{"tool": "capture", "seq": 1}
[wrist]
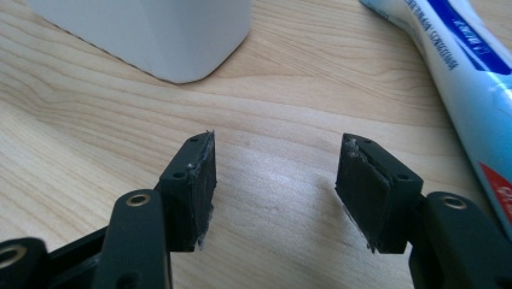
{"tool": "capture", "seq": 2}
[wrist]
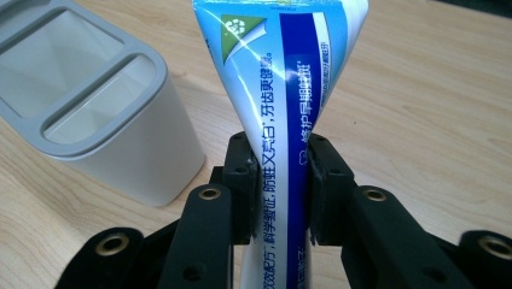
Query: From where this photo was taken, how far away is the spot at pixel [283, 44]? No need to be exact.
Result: ~7 cm
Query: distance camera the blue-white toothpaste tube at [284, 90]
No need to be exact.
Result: ~8 cm
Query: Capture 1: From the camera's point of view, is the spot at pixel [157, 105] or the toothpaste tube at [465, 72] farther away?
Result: the spot at pixel [157, 105]
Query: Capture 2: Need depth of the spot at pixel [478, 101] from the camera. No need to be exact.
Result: ~25 cm
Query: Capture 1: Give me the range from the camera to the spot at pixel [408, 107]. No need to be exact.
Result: ~13 cm
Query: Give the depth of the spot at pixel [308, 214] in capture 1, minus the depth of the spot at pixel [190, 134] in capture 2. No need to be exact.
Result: -8 cm
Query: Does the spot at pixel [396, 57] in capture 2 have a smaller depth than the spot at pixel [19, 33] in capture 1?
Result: no
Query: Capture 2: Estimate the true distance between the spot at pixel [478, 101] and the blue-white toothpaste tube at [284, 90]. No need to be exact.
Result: ~27 cm
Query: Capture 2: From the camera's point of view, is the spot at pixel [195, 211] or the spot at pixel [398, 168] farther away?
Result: the spot at pixel [398, 168]
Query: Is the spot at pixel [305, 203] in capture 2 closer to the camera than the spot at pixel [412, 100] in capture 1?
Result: yes
